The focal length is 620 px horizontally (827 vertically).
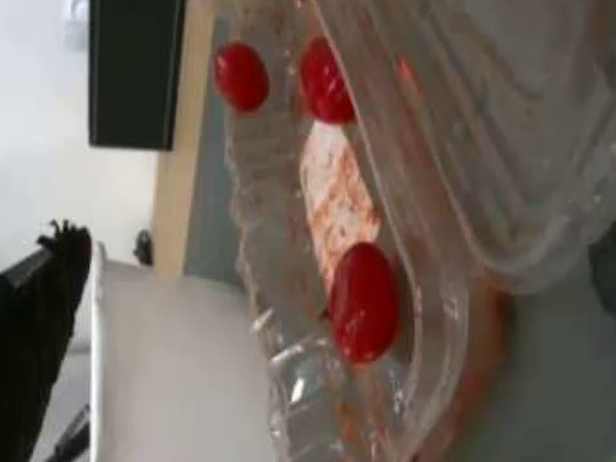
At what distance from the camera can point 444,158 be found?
0.526 feet

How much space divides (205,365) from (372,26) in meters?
0.164

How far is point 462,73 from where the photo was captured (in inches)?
6.41

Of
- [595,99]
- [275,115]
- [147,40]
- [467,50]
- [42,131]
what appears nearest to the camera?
[595,99]

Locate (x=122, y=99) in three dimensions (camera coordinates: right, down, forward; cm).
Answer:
(-19.9, -10.6, 66.7)

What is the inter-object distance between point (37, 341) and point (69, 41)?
722 millimetres

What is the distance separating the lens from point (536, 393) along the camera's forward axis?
0.146 metres

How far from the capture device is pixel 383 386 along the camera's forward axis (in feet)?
0.634

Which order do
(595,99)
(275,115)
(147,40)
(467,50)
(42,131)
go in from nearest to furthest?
(595,99) → (467,50) → (275,115) → (147,40) → (42,131)

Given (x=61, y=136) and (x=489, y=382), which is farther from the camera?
(x=61, y=136)

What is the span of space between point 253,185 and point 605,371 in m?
0.172

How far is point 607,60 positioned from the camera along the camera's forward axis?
12.1 centimetres

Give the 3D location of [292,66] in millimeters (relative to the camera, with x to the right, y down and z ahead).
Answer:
(-7, -57, 290)

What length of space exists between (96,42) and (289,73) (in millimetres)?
402

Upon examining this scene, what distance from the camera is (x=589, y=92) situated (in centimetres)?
12.5

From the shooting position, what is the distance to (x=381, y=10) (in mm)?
194

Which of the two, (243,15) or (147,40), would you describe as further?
(147,40)

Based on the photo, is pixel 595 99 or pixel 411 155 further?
pixel 411 155

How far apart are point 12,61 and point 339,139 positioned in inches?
25.65

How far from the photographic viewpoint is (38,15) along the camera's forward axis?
728 millimetres

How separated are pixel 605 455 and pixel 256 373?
212mm

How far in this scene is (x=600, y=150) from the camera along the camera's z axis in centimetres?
12.2

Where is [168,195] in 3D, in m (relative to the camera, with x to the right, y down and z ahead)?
(-0.171, -0.033, 0.762)
